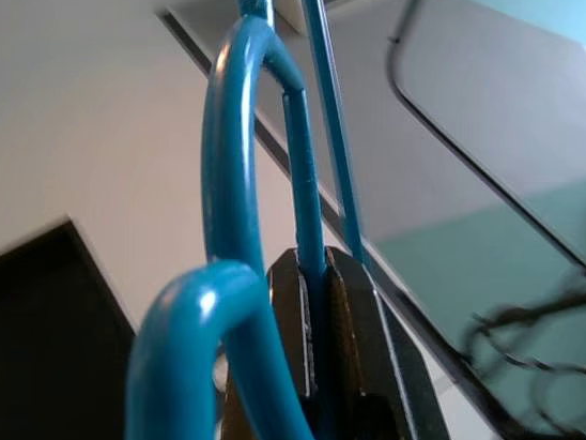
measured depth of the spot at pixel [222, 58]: 6.4cm
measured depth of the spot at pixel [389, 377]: 6.5cm
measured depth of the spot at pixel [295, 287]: 8.1cm
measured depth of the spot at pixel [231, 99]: 5.9cm
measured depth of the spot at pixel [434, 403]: 6.9cm
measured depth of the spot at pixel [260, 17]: 7.7cm
